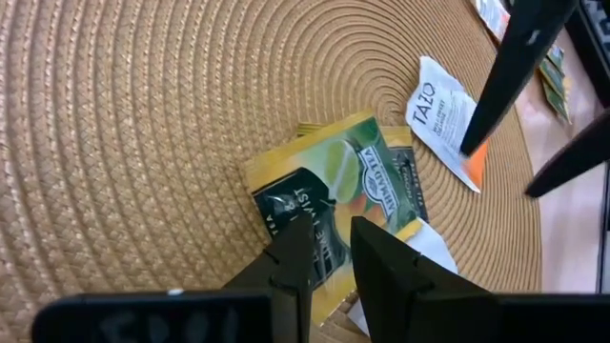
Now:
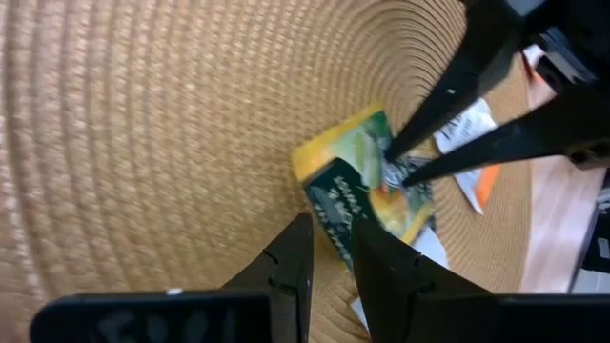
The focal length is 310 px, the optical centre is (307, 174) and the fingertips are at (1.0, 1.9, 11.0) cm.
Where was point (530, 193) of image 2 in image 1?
[529, 163]
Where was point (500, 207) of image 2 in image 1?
[499, 183]
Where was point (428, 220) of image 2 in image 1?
[418, 210]
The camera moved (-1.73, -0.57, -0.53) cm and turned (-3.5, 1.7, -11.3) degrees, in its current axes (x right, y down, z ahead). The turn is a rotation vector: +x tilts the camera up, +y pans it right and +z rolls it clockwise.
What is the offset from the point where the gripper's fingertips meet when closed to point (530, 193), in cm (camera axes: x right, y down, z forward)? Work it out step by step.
In image 1: (529, 163)
Lens distortion: small
Corrected for the turn = (529, 163) rotated by (3.5, -1.7, 11.3) degrees = (515, 187)
Shift in x = 515 - 530 = -15 px
Pixels from centre = 515 - 307 = 208 px
Depth = (focal length * move right - pixels from centre * move ahead) / shift = (310 * (-1.73) - 208 * (-0.53)) / (-15) = (-536.3 - (-110.24)) / (-15) = -426.06 / (-15) = 28.4 cm
Right of the camera: about 20.7 cm
Down from the camera: about 1.8 cm
From the fingertips = (right, down, depth) - fingertips = (20.7, 1.8, 28.4) - (1.0, 1.9, 11.0) = (19.7, -0.1, 17.4) cm
Is that point where the fingertips would close? no
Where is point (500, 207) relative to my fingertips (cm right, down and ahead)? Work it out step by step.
In image 1: (499, 183)
Lens distortion: small
Corrected for the turn = (499, 183) rotated by (3.5, -1.7, 11.3) degrees = (482, 200)
Shift in x = 482 - 500 = -18 px
Pixels from centre = 482 - 307 = 175 px
Depth = (focal length * move right - pixels from centre * move ahead) / shift = (310 * (-1.73) - 175 * (-0.53)) / (-18) = (-536.3 - (-92.75)) / (-18) = -443.55 / (-18) = 24.6 cm
Right of the camera: about 15.5 cm
Down from the camera: about 2.6 cm
From the fingertips = (right, down, depth) - fingertips = (15.5, 2.6, 24.6) - (1.0, 1.9, 11.0) = (14.5, 0.7, 13.6) cm
Is that point where the fingertips would close? no
